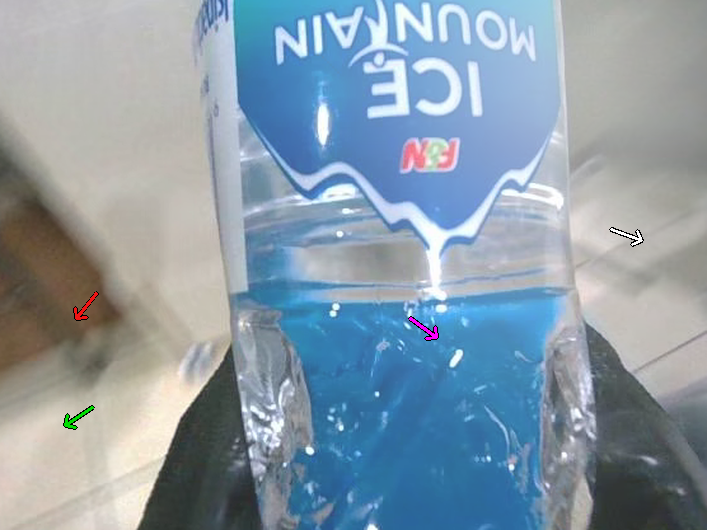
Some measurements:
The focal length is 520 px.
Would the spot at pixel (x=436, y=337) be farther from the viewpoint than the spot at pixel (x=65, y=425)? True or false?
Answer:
False.
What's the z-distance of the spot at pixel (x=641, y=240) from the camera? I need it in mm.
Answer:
913 millimeters.
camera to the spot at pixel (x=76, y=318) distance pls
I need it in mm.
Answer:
854 millimeters.
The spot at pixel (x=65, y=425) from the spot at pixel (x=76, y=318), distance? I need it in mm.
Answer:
166 millimeters.
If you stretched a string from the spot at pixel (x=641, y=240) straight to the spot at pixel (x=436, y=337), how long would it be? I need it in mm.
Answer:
993 millimeters.
